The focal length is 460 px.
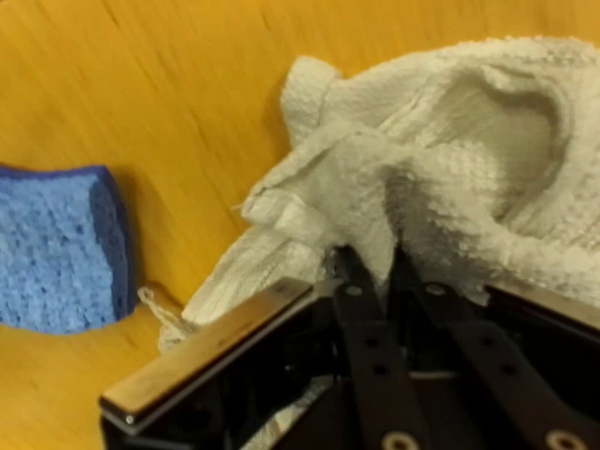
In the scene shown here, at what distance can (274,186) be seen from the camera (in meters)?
0.153

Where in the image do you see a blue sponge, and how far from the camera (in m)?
(5, 244), 0.157 m

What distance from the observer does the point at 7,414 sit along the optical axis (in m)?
0.235

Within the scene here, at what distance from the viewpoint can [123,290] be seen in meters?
0.173

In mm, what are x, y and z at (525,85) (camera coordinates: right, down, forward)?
(64, -39, 131)

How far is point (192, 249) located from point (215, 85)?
0.067 m

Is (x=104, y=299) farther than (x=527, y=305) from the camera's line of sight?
Yes

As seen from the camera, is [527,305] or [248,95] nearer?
[527,305]

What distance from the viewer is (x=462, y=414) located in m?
0.083

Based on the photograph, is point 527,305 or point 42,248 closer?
point 527,305

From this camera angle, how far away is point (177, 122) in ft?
0.509

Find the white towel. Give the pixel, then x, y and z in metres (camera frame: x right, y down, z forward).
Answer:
(592,188), at (0.083, -0.010, 0.132)

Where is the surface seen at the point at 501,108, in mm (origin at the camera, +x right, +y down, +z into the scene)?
(60, -35, 138)

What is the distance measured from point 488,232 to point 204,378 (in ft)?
0.300

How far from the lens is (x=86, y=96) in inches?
5.90

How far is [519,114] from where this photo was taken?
0.450 feet

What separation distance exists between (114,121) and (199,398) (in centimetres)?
10.4

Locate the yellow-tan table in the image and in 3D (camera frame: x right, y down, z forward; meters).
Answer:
(174,112), at (-0.042, -0.038, 0.153)

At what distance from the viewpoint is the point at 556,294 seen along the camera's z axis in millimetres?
119

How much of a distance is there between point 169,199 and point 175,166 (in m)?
0.014
